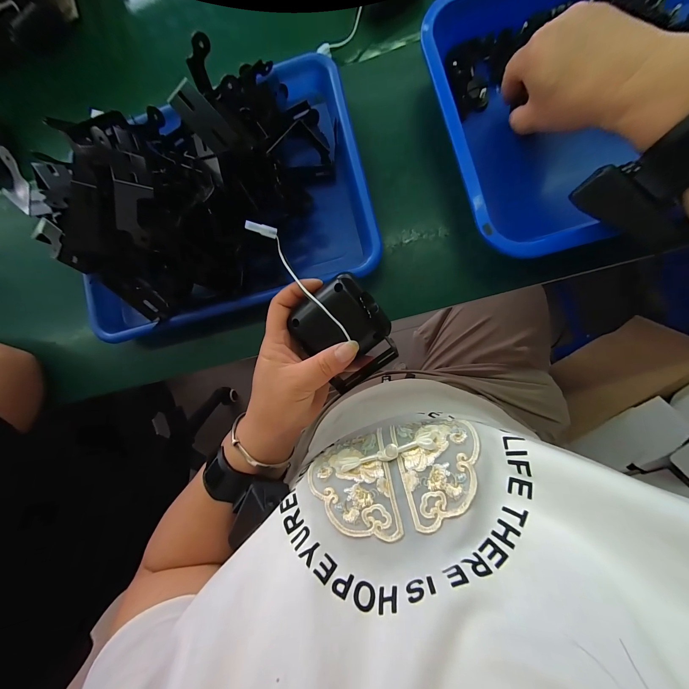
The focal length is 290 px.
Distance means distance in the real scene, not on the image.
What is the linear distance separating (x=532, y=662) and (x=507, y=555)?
0.05 m

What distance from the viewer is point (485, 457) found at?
0.661 ft

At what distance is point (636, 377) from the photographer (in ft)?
1.86

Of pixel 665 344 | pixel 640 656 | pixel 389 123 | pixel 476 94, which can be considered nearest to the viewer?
pixel 640 656

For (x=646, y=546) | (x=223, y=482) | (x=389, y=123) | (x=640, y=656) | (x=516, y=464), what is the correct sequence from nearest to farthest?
(x=640, y=656), (x=646, y=546), (x=516, y=464), (x=223, y=482), (x=389, y=123)

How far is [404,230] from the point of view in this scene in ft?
1.01

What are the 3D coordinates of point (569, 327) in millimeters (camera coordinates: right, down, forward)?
(669, -50, 863)

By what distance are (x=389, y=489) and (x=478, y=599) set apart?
0.08 metres

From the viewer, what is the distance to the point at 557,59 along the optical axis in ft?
0.68

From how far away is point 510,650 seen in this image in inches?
4.95

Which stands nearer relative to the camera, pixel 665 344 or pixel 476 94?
pixel 476 94

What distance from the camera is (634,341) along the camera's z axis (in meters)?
0.60

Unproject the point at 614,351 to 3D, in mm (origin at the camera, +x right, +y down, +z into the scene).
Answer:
(576, 16, 617)

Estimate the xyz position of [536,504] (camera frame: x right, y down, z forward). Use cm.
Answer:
(11.6, 9.7, 17.5)

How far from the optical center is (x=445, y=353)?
0.53 metres

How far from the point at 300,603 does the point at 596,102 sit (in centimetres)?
37.1

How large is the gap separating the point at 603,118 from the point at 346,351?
0.24m

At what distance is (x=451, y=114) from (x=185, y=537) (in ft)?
1.49

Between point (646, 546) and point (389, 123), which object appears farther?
point (389, 123)

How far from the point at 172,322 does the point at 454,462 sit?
0.985 ft

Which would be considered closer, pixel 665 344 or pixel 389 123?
pixel 389 123

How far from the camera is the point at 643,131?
0.19 meters

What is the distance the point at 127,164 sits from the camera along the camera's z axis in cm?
23.4
